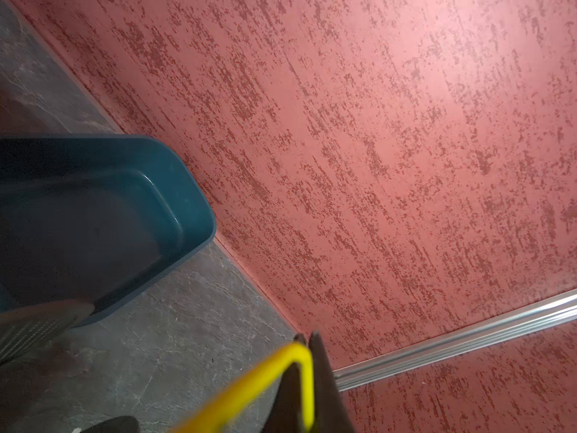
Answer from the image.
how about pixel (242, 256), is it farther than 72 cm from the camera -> nope
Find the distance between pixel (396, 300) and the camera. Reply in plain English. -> The distance from the camera to pixel (396, 300) is 52.1 cm.
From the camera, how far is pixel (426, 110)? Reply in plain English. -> The distance from the camera to pixel (426, 110) is 34.2 cm.
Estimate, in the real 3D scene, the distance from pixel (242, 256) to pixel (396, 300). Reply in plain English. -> The segment joining pixel (242, 256) and pixel (396, 300) has a length of 34.4 cm.
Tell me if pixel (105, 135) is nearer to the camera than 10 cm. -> nope
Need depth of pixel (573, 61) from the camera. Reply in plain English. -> Pixel (573, 61) is at a depth of 29.1 cm.
